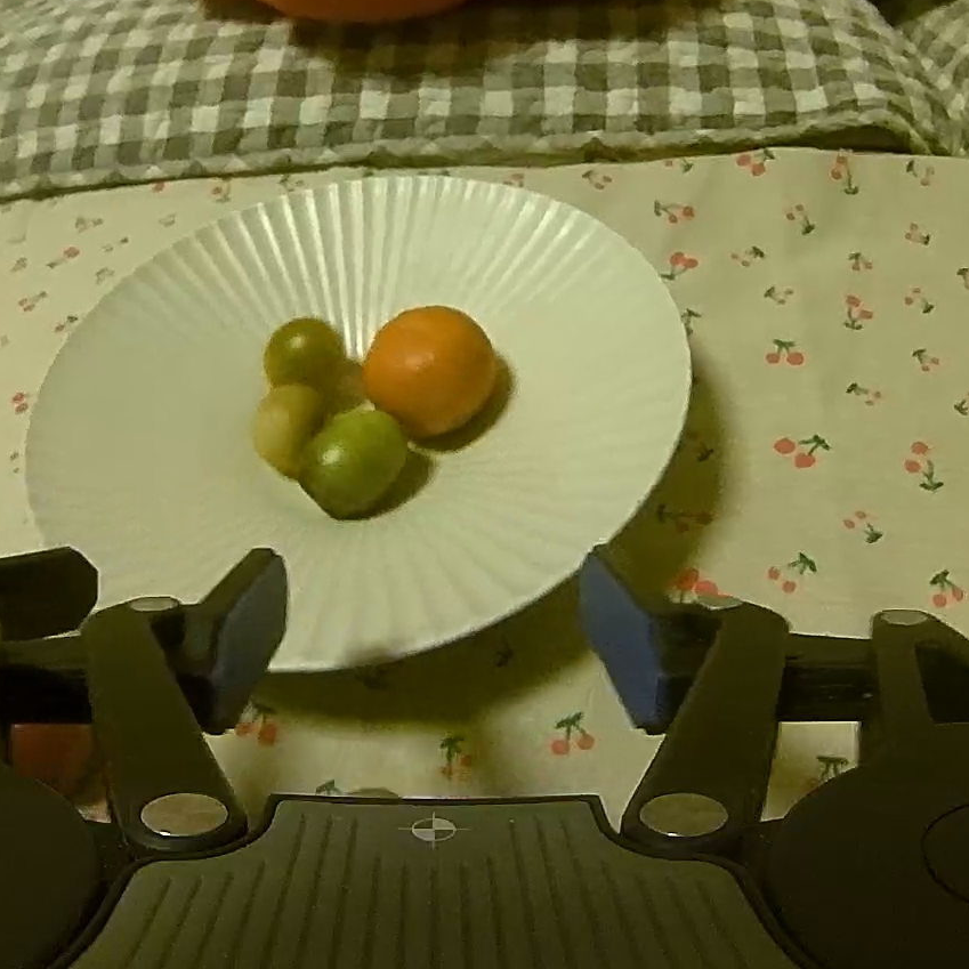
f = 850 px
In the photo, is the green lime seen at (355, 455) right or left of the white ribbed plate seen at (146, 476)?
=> right
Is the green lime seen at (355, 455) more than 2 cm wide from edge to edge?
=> Yes.
